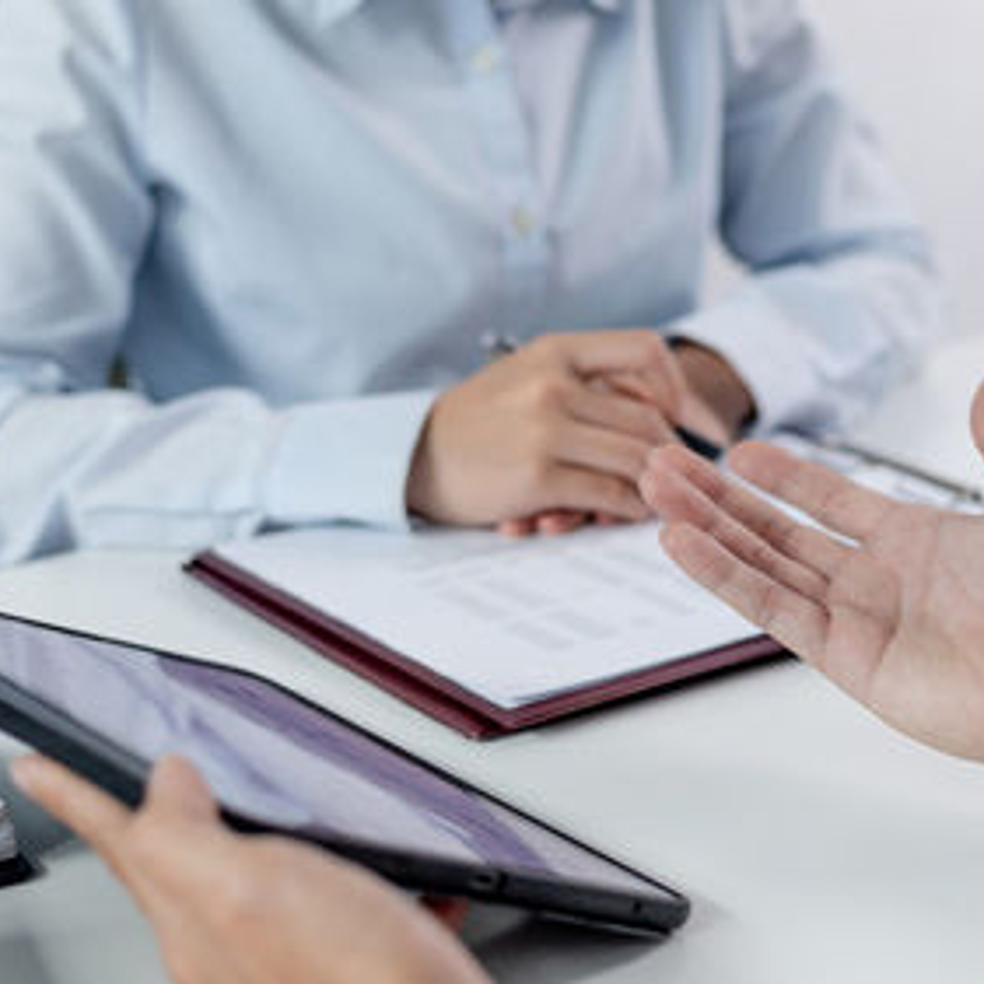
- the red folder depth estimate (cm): 111.8
